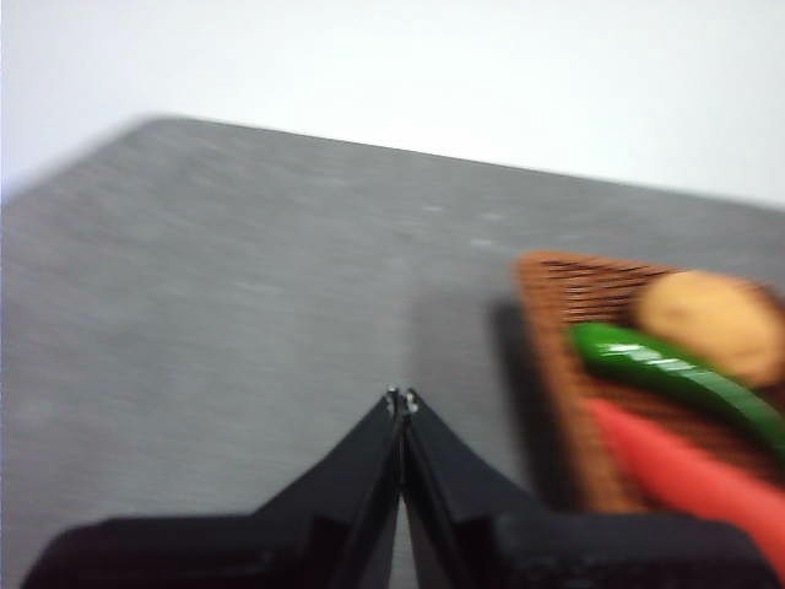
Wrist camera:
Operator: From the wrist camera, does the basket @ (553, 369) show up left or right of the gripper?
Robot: Right, I think.
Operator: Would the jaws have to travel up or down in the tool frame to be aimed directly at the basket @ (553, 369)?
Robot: It's down.
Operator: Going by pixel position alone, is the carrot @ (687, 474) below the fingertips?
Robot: Yes.
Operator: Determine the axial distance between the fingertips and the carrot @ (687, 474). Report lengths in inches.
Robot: That'd be 4.1 in.
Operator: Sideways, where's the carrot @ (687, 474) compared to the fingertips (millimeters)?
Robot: Should be 135 mm right.
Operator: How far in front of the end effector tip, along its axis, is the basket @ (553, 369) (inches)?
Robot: Still 5.2 in.
